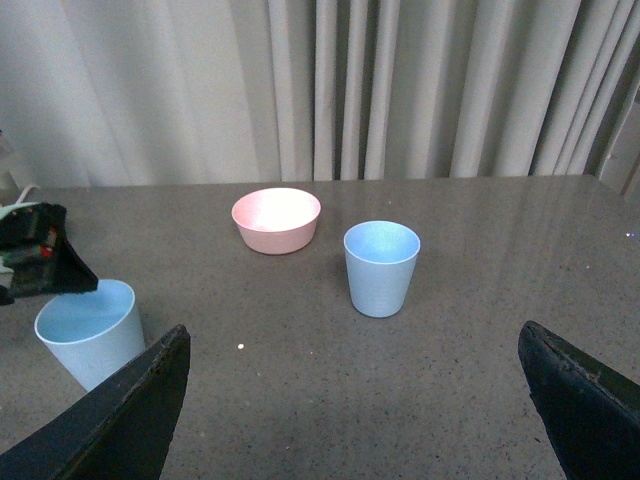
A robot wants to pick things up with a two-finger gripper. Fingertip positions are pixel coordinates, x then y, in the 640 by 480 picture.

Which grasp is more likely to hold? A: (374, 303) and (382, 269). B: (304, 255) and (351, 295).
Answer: A

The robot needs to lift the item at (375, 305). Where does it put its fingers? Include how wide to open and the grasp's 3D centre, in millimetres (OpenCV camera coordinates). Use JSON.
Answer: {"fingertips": [[337, 276], [421, 284]], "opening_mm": 83, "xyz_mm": [59, 36, 400]}

